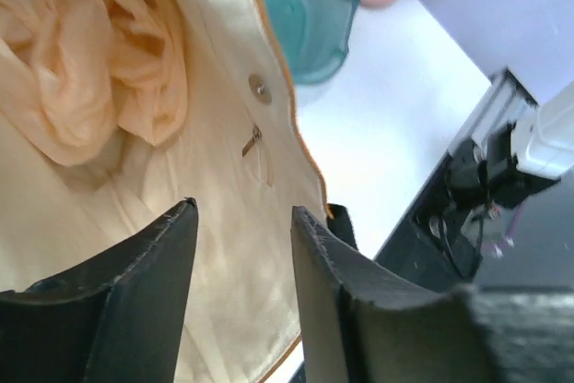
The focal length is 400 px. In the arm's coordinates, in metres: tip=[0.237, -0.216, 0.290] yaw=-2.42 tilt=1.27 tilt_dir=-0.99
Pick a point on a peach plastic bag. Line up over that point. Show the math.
Peach plastic bag: pixel (77, 31)
Going straight down, the gripper lands at: (138, 274)
Offset right in the image ≈ -0.076 m
Offset up in the image ≈ 0.128 m
Image right, in the arm's axes = (cos(yaw), sin(yaw)) = (cos(-2.42), sin(-2.42)) = (-0.751, -0.661)
Image up, in the arm's axes = (-sin(yaw), cos(yaw)) = (0.661, -0.751)
Move = offset right × image right + offset up × image up = -0.076 × (-0.751, -0.661) + 0.128 × (0.661, -0.751) = (0.142, -0.046) m
Target = tip + move = (0.237, -0.216) + (0.142, -0.046) = (0.379, -0.262) m
Distance to move = √(0.142² + (-0.046)²) = 0.149 m
Lined up to begin with (within 0.02 m)? 0.149 ≥ 0.02, so no
